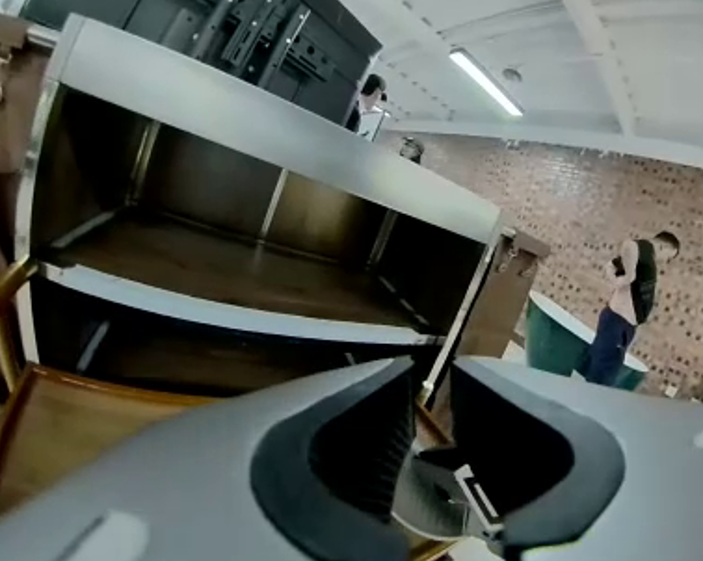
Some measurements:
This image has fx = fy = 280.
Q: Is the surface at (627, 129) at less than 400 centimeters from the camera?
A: yes
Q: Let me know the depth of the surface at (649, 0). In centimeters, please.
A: It's roughly 55.1 centimeters from the lens.
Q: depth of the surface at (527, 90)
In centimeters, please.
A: Depth: 254.0 centimeters.
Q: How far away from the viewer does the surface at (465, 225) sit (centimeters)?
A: The depth is 46.6 centimeters.
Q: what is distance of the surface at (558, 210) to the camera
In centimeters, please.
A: 264.9 centimeters, roughly.
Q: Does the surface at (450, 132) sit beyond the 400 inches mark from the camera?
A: no
